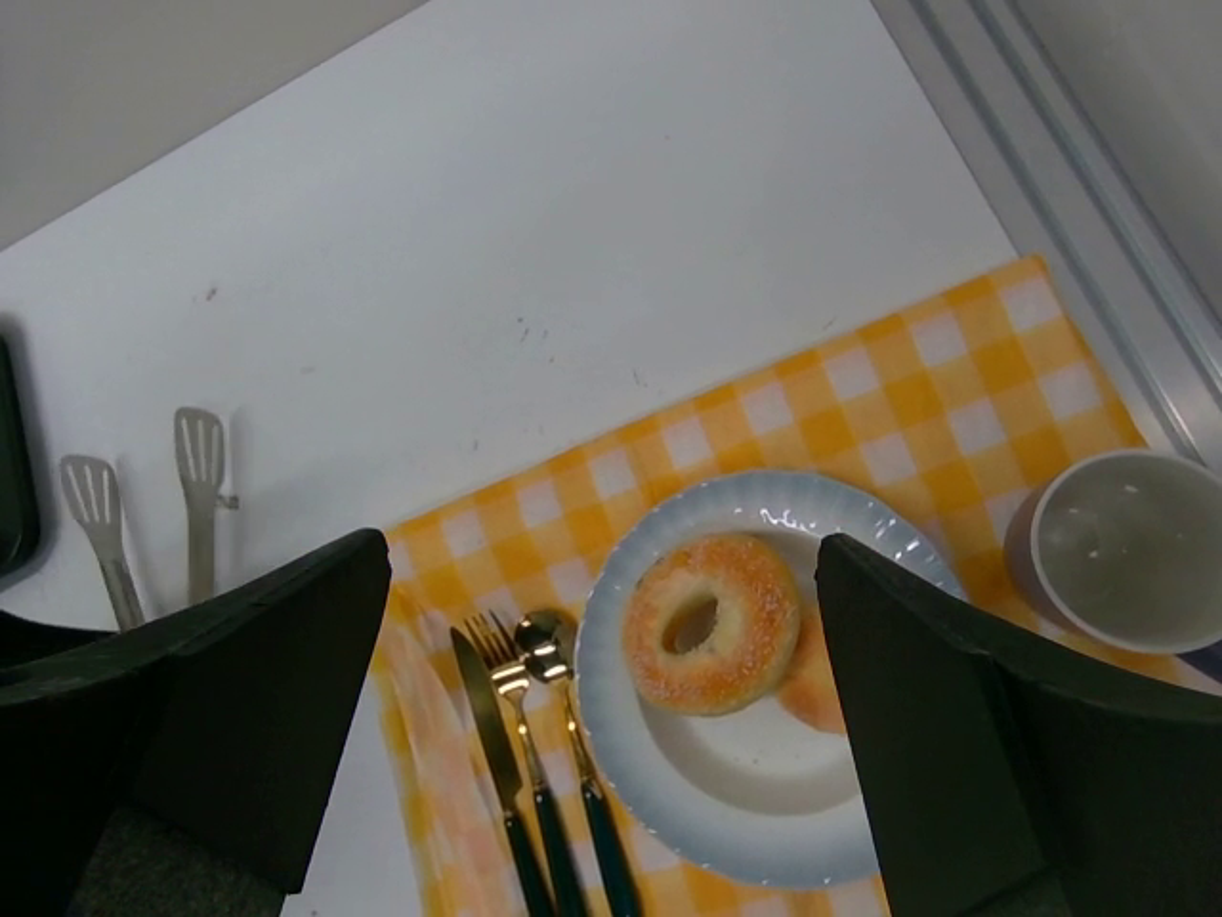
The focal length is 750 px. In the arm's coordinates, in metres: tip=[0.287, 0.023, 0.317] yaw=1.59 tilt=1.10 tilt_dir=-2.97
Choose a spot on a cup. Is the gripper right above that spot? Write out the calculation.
Cup: at (1137, 554)
Going straight down, the gripper lands at: (756, 587)
Gap right in the picture ~ 0.181 m
Gap up in the picture ~ 0.017 m
Picture right, in the arm's axes = (cos(yaw), sin(yaw)) = (cos(1.59), sin(1.59)) = (-0.019, 1.000)
Picture up, in the arm's axes = (-sin(yaw), cos(yaw)) = (-1.000, -0.019)
Move = gap right * picture right + gap up * picture up = 0.181 * (-0.019, 1.000) + 0.017 * (-1.000, -0.019) = (-0.020, 0.181) m
Target = tip + move = (0.287, 0.023) + (-0.020, 0.181) = (0.267, 0.204) m
Length of the move = sqrt((-0.020)**2 + 0.181**2) = 0.182 m
Lined up (within 0.02 m)? 0.182 >= 0.02, so no
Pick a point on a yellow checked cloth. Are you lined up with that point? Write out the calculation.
Yellow checked cloth: at (632, 478)
Going straight down, the gripper lands at: (756, 587)
Gap right in the picture ~ -0.077 m
Gap up in the picture ~ 0.065 m
Picture right, in the arm's axes = (cos(yaw), sin(yaw)) = (cos(1.59), sin(1.59)) = (-0.019, 1.000)
Picture up, in the arm's axes = (-sin(yaw), cos(yaw)) = (-1.000, -0.019)
Move = gap right * picture right + gap up * picture up = -0.077 * (-0.019, 1.000) + 0.065 * (-1.000, -0.019) = (-0.064, -0.078) m
Target = tip + move = (0.287, 0.023) + (-0.064, -0.078) = (0.223, -0.055) m
Length of the move = sqrt((-0.064)**2 + (-0.078)**2) = 0.101 m
Lined up (within 0.02 m)? 0.101 >= 0.02, so no
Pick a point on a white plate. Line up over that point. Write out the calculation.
White plate: at (764, 812)
Going straight down, the gripper lands at: (756, 587)
Gap right in the picture ~ -0.004 m
Gap up in the picture ~ -0.112 m
Picture right, in the arm's axes = (cos(yaw), sin(yaw)) = (cos(1.59), sin(1.59)) = (-0.019, 1.000)
Picture up, in the arm's axes = (-sin(yaw), cos(yaw)) = (-1.000, -0.019)
Move = gap right * picture right + gap up * picture up = -0.004 * (-0.019, 1.000) + (-0.112) * (-1.000, -0.019) = (0.112, -0.002) m
Target = tip + move = (0.287, 0.023) + (0.112, -0.002) = (0.399, 0.021) m
Length of the move = sqrt(0.112**2 + (-0.002)**2) = 0.112 m
Lined up already (within 0.02 m)? 0.112 >= 0.02, so no
